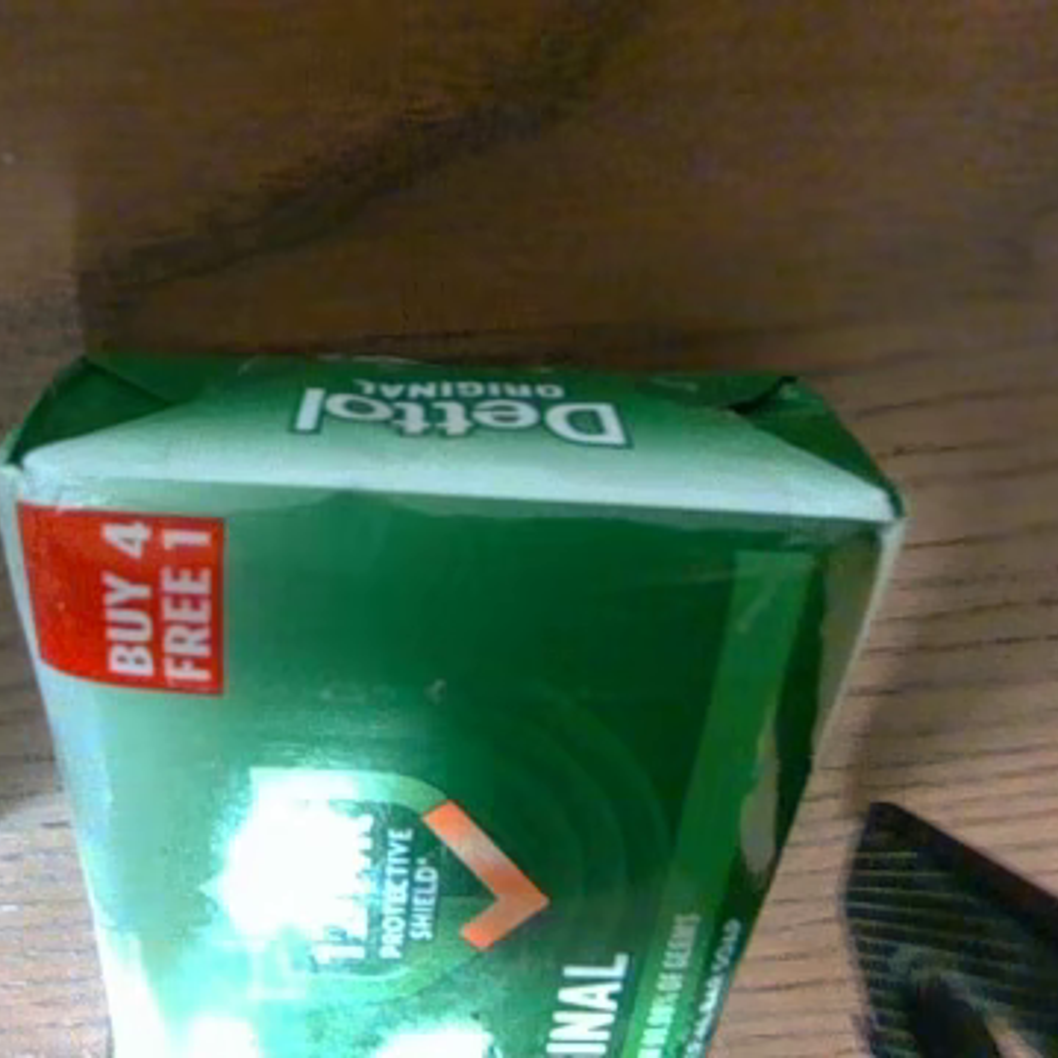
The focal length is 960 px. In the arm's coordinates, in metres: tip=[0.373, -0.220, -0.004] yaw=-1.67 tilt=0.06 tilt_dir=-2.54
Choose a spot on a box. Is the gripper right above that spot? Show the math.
Box: at (448, 603)
Spot straight below the gripper: (386, 819)
Offset right in the image ≈ 0.003 m
Offset up in the image ≈ 0.045 m
Image right, in the arm's axes = (cos(yaw), sin(yaw)) = (cos(-1.67), sin(-1.67)) = (-0.099, -0.995)
Image up, in the arm's axes = (-sin(yaw), cos(yaw)) = (0.995, -0.099)
Move = offset right * image right + offset up * image up = 0.003 * (-0.099, -0.995) + 0.045 * (0.995, -0.099) = (0.044, -0.007) m
New position = tip + move = (0.373, -0.220) + (0.044, -0.007) = (0.417, -0.227) m
Length of the move = sqrt(0.044^2 + (-0.007)^2) = 0.045 m
Lined up (within 0.02 m)? 0.045 >= 0.02, so no
